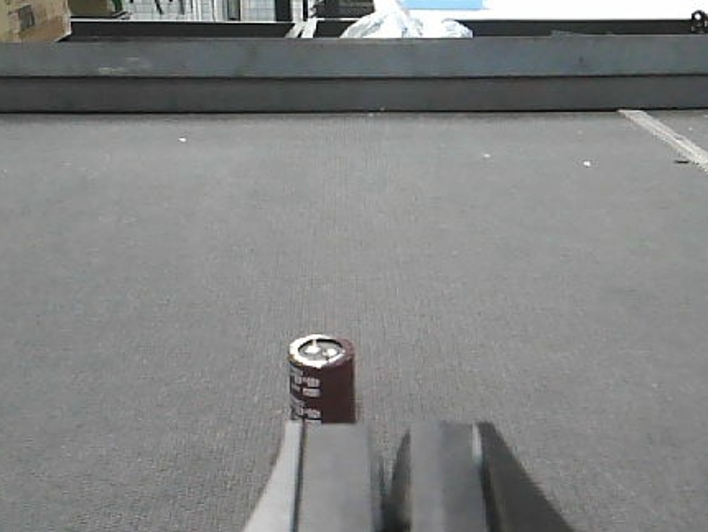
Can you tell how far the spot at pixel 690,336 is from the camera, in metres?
Somewhere near 0.464 m.
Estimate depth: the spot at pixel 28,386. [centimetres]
I'd say 42.8 cm.
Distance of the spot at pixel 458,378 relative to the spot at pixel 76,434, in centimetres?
It comes to 18.9 cm.
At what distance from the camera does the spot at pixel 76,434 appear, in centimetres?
Somewhere near 38.7 cm.
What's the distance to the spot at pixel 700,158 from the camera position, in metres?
Its depth is about 0.775 m.
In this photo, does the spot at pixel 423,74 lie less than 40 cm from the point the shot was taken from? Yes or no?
No
